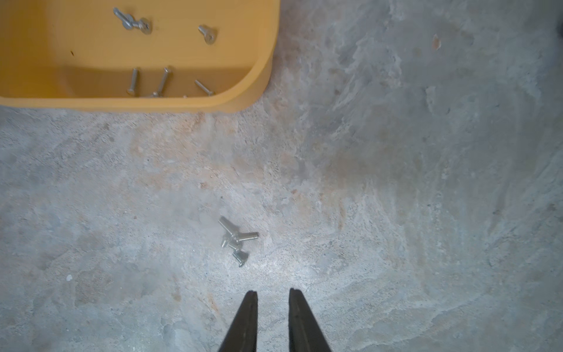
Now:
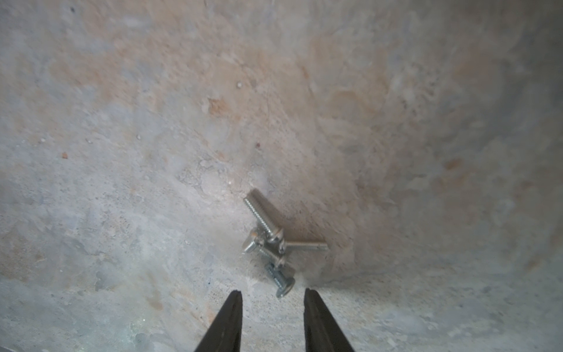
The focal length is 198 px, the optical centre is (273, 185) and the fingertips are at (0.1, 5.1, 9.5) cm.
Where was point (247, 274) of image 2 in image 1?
[225, 262]
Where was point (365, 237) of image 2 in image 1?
[273, 228]
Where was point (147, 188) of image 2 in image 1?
[174, 225]
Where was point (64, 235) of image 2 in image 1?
[127, 262]
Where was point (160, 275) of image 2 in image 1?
[180, 274]
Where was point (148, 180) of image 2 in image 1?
[175, 221]
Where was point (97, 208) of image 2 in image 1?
[148, 241]
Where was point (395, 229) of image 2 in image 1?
[284, 222]
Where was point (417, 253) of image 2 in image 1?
[296, 231]
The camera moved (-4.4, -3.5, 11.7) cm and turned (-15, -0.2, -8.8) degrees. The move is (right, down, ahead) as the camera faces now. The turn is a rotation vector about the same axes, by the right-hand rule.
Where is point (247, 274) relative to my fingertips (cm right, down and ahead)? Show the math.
Match in image 1: (225, 262)
Lens distortion: small
With the camera's turn undone = (225, 262) rotated by (15, 0.2, 8.8) degrees = (222, 199)
Parallax in y = 199 - 274 = -75 px
Pixels from centre = 199 - 185 = 14 px
Depth = (focal length × move down - pixels from centre × move ahead) / parallax = (198 × (-3.5) - 14 × 11.7) / (-75) = (-693 - 163.8) / (-75) = -856.8 / (-75) = 11.4 cm
Right of the camera ≈ -1.5 cm
Down from the camera ≈ 4.8 cm
From the fingertips = (right, down, depth) - fingertips = (-1.5, 4.8, 11.4) - (0.1, 5.1, 9.5) = (-1.6, -0.3, 1.9) cm
Would closing now pinch that exact spot? no
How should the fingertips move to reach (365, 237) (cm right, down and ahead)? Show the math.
Match in image 1: (273, 228)
Lens distortion: small
With the camera's turn undone = (273, 228) rotated by (15, 0.2, 8.8) degrees = (271, 175)
Parallax in x = 271 - 365 = -94 px
Pixels from centre = 271 - 273 = -2 px
Depth = (focal length × move right - pixels from centre × move ahead) / parallax = (198 × (-4.4) - (-2) × 11.7) / (-94) = (-871.2 - (-23.4)) / (-94) = -847.8 / (-94) = 9.0 cm
Right of the camera ≈ 4.2 cm
Down from the camera ≈ 2.2 cm
From the fingertips = (right, down, depth) - fingertips = (4.2, 2.2, 9.0) - (0.1, 5.1, 9.5) = (4.1, -2.9, -0.5) cm
Would closing now pinch that exact spot? no
